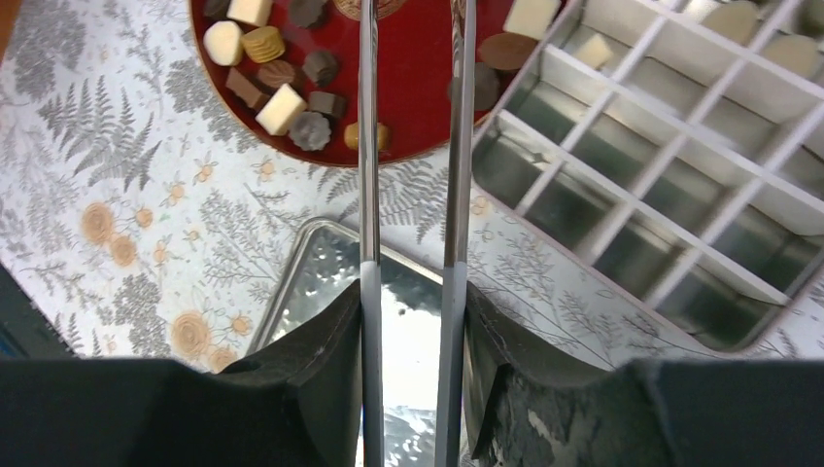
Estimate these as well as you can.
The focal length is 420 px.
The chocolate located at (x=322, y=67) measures 24 mm across.
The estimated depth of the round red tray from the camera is 309 mm.
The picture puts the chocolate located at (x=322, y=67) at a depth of 304 mm.
